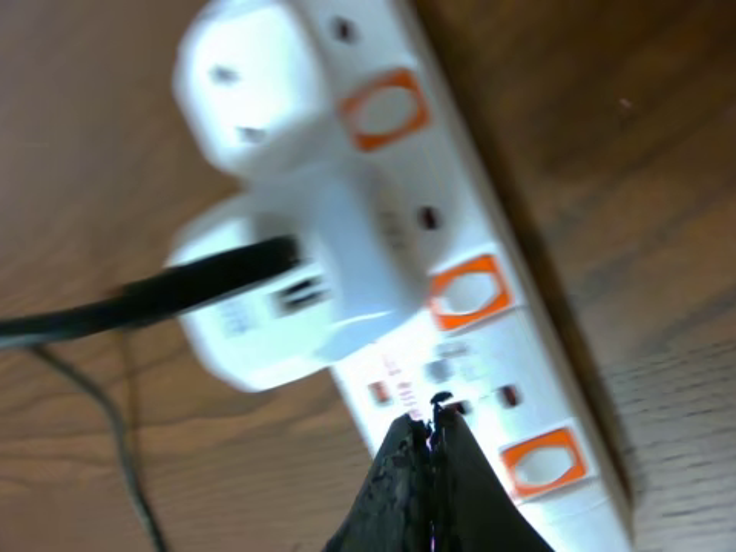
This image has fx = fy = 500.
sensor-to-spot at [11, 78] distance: 24.2 centimetres
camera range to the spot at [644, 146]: 12.5 centimetres
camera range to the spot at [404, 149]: 13.4 centimetres
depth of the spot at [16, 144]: 25.3 centimetres
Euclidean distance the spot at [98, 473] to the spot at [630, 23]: 33.5 centimetres
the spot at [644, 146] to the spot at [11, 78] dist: 26.9 centimetres
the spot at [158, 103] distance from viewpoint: 20.4 centimetres
